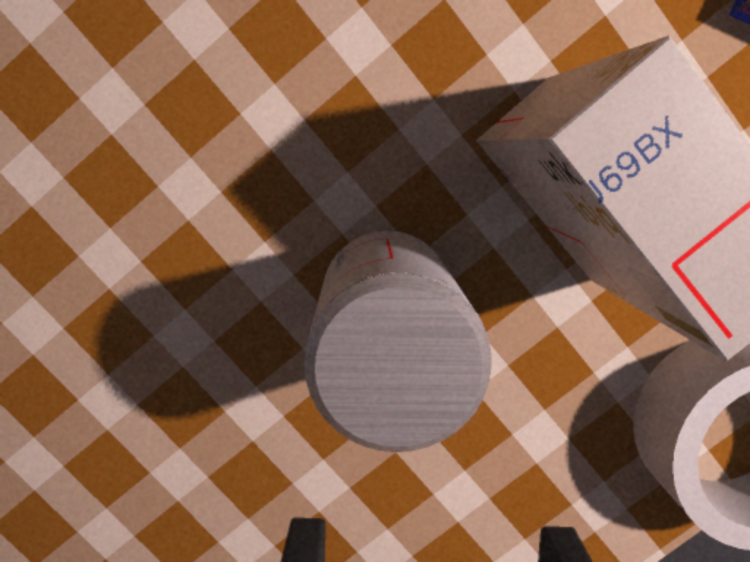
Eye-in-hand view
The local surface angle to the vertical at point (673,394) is 0 degrees.
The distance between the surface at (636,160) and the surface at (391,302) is 9.0 centimetres.
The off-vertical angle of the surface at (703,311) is 90 degrees.
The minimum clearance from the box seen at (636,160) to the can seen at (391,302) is 5.2 centimetres.
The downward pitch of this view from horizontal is 78 degrees.
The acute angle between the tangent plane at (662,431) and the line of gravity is 0 degrees.
